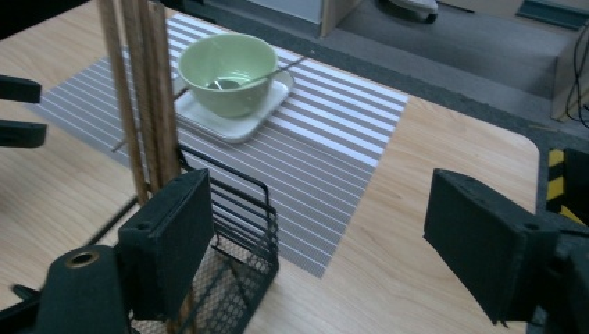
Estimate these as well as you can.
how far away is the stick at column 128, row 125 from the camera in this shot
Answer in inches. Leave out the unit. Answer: 6.5
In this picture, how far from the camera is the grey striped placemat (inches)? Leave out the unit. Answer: 14.6
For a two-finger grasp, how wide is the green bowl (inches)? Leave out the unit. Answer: 4.8
